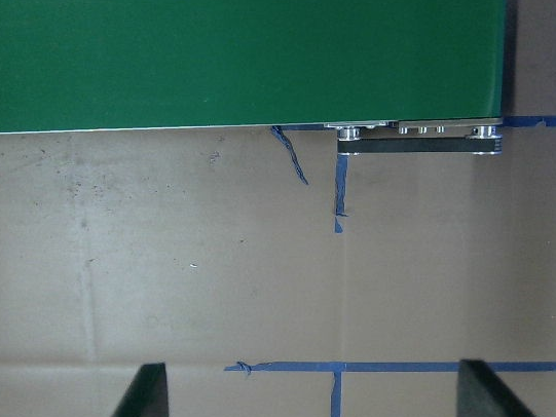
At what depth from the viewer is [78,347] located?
48.3 centimetres

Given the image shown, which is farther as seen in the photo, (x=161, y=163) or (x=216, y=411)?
(x=216, y=411)

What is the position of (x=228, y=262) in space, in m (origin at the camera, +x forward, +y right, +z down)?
(0.463, -0.048, 0.052)

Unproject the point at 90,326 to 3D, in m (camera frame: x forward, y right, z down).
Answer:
(0.479, -0.187, 0.118)

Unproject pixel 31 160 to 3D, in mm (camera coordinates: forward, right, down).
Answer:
(447, -232, -45)

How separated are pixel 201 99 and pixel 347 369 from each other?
30.0 cm

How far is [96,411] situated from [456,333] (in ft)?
1.23

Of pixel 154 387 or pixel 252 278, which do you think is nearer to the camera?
pixel 154 387

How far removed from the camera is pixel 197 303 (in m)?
0.47

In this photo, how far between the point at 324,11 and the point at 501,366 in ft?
1.24

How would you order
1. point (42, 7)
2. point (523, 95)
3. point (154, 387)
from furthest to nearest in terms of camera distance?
point (523, 95) > point (42, 7) > point (154, 387)

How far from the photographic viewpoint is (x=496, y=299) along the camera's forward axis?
0.46 metres

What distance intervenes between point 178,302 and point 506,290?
0.32m

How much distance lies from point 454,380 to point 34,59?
18.77 inches

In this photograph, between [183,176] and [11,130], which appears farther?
[183,176]

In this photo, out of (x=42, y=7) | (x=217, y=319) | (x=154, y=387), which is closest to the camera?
(x=154, y=387)

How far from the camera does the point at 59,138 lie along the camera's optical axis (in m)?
0.44

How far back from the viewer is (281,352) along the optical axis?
479 millimetres

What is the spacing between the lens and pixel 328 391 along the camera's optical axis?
486 mm

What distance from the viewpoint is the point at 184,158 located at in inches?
17.47

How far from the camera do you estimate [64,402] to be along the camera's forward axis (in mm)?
496

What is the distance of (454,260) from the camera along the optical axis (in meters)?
0.46

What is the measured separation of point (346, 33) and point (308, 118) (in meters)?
0.07
